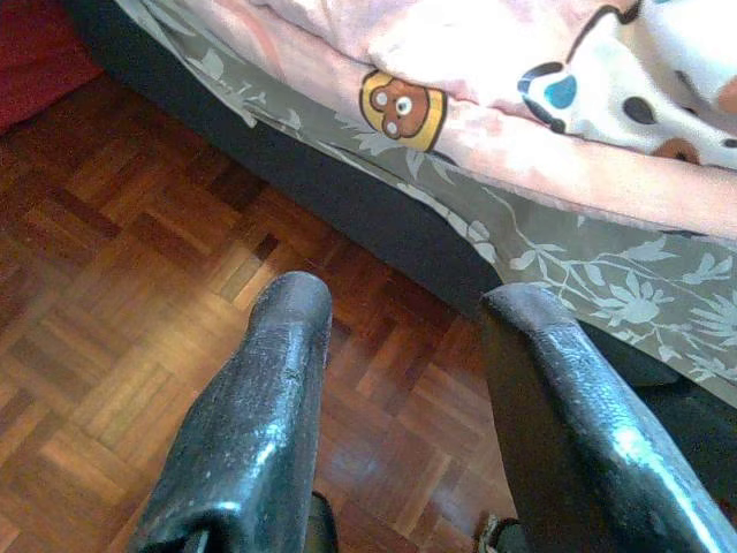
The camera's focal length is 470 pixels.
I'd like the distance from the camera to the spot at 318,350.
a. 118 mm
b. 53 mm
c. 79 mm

c. 79 mm

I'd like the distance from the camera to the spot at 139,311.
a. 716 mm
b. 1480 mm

a. 716 mm

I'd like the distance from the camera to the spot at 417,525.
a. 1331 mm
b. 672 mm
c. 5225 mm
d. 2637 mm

b. 672 mm

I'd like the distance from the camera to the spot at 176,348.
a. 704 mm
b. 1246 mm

a. 704 mm

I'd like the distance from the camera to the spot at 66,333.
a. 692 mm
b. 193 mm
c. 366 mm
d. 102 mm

a. 692 mm

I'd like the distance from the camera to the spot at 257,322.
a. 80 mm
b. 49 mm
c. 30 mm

a. 80 mm

